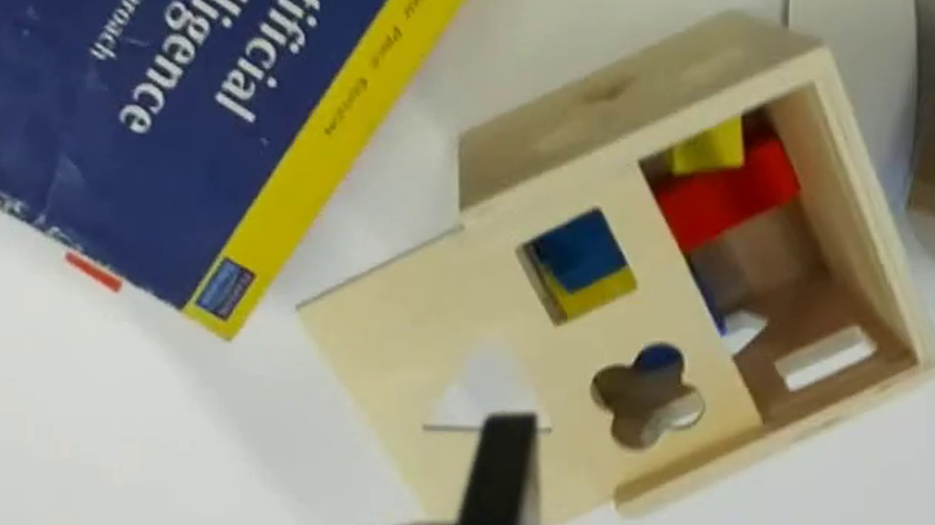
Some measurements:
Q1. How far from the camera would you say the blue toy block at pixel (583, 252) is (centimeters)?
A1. 42.6

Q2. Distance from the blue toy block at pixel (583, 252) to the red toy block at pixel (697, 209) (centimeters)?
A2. 9.3

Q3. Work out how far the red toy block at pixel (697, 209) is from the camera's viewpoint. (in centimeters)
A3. 50.2

